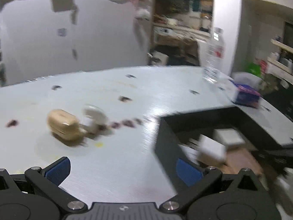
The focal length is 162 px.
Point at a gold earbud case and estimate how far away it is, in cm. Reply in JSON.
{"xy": [64, 125], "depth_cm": 26.0}
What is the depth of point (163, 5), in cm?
273.0
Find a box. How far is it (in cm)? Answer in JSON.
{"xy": [169, 136], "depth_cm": 20.2}
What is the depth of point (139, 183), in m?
0.215
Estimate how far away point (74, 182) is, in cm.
21.1
